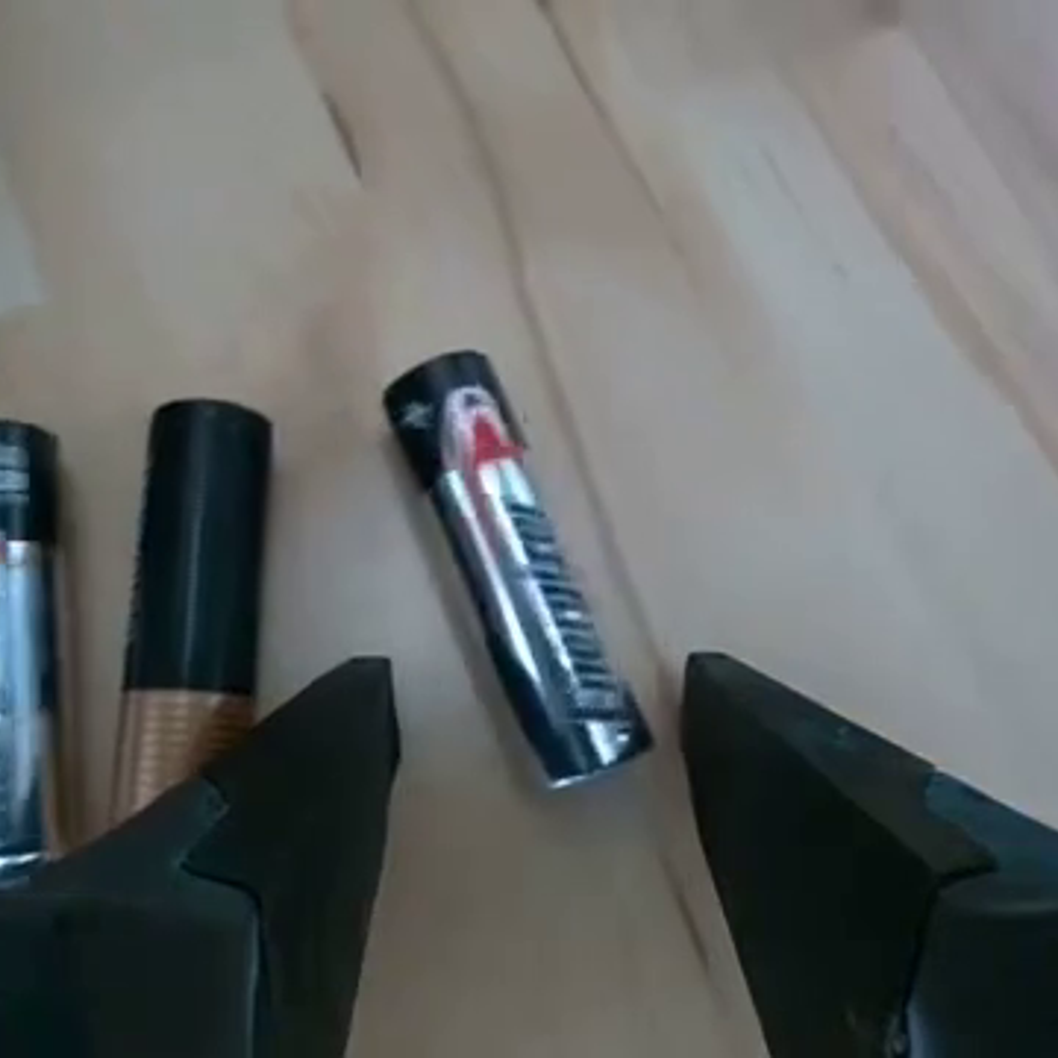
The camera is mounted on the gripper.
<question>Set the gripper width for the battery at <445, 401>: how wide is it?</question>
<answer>~1.1cm</answer>
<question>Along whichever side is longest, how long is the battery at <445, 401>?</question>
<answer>~4.9cm</answer>
